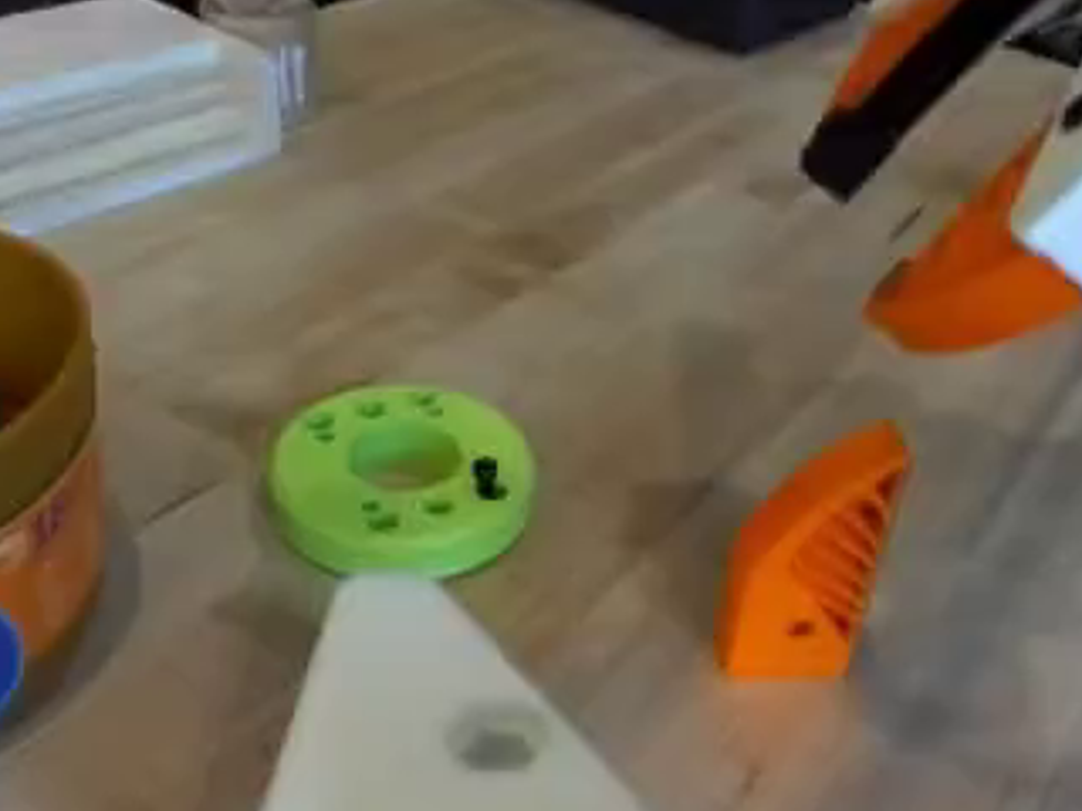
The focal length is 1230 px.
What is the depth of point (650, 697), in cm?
37.3
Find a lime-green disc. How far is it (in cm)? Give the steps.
Position in the image: (400, 461)
Edges: (268, 475), (532, 485)
Span in the image = sqrt((532 - 268)^2 + (485 - 475)^2) = 264 px
Real span ≈ 8.7 cm
Depth = focal length * real span / span in the image = 1230 * 8.7 / 264 = 40.5 cm
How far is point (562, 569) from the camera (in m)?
0.414
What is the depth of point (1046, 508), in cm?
47.1
